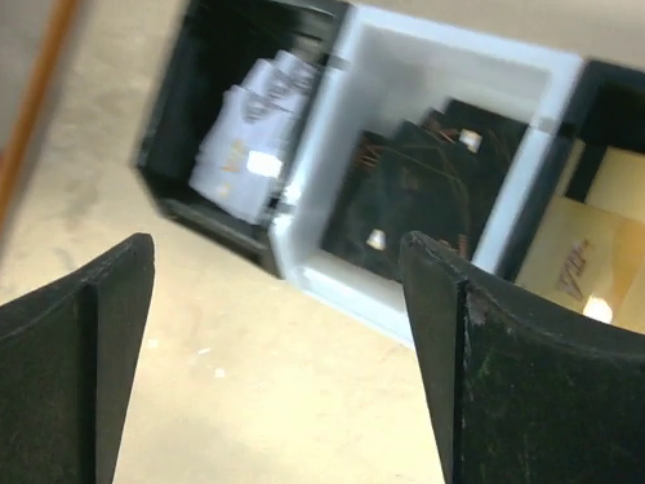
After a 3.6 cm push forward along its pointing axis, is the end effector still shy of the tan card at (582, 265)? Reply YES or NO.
YES.
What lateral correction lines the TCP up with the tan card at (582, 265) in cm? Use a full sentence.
The left/right gap between the gripper fingers and the tan card at (582, 265) measures 17.1 cm right.
